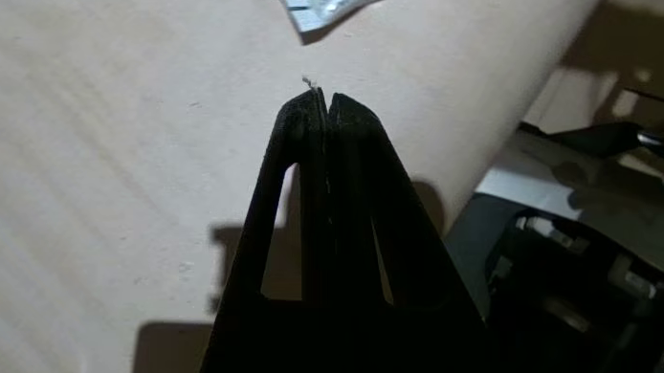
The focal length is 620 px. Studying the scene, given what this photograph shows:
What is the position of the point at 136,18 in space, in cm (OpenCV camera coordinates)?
(-5.9, -5.1, 17.9)

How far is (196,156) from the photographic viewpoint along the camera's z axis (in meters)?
0.177

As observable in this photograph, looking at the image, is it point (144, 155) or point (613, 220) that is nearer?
point (144, 155)

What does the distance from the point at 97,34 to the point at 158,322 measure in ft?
0.285

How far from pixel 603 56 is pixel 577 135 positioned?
1.105ft

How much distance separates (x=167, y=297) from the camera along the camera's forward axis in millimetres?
175

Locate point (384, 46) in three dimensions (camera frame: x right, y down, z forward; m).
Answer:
(0.015, -0.041, 0.182)

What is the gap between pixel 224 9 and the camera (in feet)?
0.592

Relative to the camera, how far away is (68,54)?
178mm

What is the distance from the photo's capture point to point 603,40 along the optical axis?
100.6 centimetres

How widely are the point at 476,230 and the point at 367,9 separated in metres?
0.553

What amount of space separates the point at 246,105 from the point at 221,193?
0.027m

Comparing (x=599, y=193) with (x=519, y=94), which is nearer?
(x=519, y=94)

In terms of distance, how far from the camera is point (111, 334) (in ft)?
0.569

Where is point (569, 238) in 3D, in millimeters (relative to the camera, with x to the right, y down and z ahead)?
(283, 61, 784)

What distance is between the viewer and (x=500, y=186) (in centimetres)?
70.1

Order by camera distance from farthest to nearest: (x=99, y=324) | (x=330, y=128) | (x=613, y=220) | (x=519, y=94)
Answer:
(x=613, y=220), (x=519, y=94), (x=99, y=324), (x=330, y=128)

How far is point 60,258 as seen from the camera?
6.84 inches

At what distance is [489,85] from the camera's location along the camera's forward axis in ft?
0.615

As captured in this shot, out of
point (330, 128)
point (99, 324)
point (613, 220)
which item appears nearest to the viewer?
point (330, 128)

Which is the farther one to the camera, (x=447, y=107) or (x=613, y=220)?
(x=613, y=220)

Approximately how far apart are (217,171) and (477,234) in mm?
566

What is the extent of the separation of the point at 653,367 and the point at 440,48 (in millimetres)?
231
